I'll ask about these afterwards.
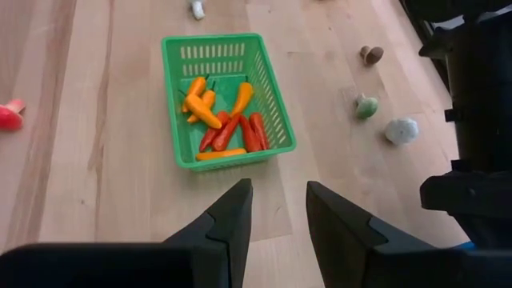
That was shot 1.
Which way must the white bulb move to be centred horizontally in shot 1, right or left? left
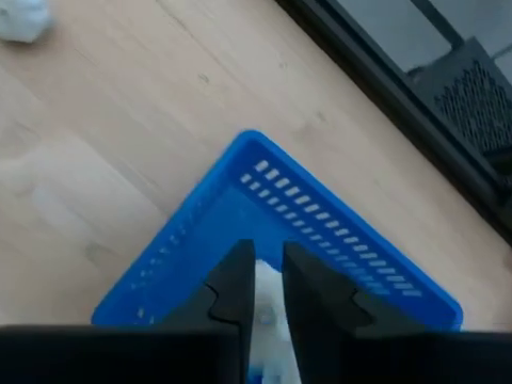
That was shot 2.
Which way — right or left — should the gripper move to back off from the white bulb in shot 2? right
